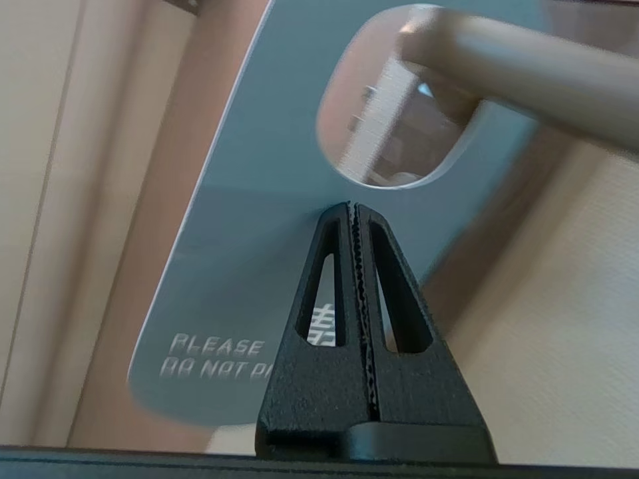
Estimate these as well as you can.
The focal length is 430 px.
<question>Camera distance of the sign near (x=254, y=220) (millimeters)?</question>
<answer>117 millimeters</answer>
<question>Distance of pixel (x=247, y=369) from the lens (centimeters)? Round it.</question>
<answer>14 centimeters</answer>
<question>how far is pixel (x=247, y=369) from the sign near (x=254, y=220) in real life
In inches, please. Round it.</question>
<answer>2 inches</answer>
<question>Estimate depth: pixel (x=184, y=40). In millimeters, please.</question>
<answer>453 millimeters</answer>
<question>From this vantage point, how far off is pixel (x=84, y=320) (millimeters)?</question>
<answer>550 millimeters</answer>
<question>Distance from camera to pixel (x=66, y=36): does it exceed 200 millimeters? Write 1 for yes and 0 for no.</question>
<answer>1</answer>
